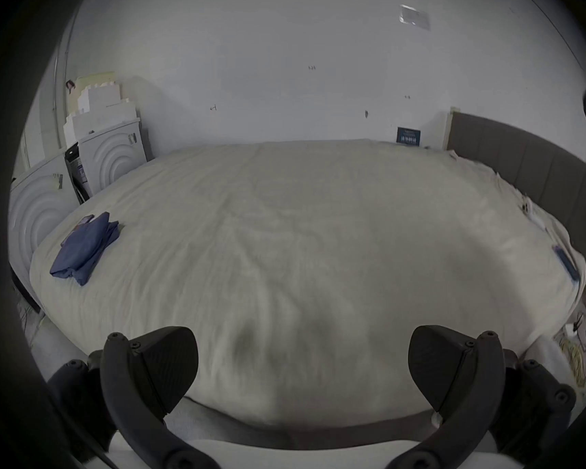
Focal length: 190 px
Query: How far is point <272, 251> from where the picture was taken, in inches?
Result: 11.3 inches
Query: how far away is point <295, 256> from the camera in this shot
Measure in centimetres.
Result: 27.8 centimetres
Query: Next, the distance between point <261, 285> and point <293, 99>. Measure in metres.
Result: 1.130 metres
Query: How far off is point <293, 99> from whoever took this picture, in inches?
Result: 38.1 inches
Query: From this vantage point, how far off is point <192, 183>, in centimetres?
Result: 52.1 centimetres
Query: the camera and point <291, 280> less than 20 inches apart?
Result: yes
